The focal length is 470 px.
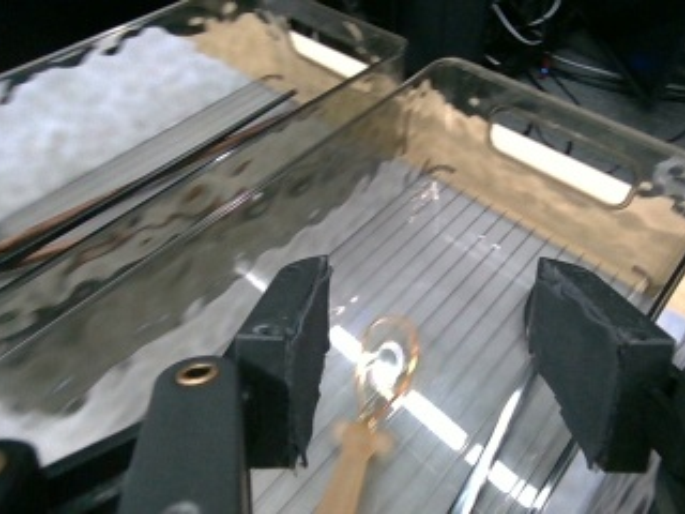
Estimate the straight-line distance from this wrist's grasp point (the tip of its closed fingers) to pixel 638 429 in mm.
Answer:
55

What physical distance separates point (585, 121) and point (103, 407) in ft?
0.823

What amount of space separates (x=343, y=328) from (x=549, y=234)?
0.427ft

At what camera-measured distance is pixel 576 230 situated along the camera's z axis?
249mm

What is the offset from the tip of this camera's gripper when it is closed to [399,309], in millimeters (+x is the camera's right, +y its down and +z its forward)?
(11, 21, 130)

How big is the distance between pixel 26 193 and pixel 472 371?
0.974 ft

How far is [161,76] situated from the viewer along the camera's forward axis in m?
0.335

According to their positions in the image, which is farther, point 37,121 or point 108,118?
point 108,118

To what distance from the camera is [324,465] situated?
0.655 feet

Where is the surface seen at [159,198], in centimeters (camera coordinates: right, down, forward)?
(-7.6, -2.5, 20.2)

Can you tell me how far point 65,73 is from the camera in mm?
295

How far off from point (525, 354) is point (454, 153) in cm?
13.0

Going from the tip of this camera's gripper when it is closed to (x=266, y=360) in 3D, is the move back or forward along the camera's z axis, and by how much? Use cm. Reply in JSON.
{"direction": "back", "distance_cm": 4.0}

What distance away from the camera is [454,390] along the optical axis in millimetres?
211

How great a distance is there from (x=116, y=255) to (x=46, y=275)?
0.082ft

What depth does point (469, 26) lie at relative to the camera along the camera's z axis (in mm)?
1208

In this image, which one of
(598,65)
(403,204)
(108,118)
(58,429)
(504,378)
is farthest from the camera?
(598,65)

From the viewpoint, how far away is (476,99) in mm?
251

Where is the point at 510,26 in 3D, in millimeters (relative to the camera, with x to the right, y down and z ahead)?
(478, -655, 1278)

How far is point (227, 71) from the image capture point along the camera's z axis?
0.367m

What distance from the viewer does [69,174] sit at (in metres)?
0.328

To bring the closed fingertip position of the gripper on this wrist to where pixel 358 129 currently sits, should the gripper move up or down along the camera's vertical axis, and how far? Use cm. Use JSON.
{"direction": "up", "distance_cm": 6.9}

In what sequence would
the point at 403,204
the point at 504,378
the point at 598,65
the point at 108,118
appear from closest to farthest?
the point at 504,378
the point at 403,204
the point at 108,118
the point at 598,65

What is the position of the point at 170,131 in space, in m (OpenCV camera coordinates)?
(-0.126, -0.092, 0.355)

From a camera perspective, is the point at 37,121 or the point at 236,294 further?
the point at 37,121

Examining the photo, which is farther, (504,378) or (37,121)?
(37,121)

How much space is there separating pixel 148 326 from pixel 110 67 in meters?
0.197
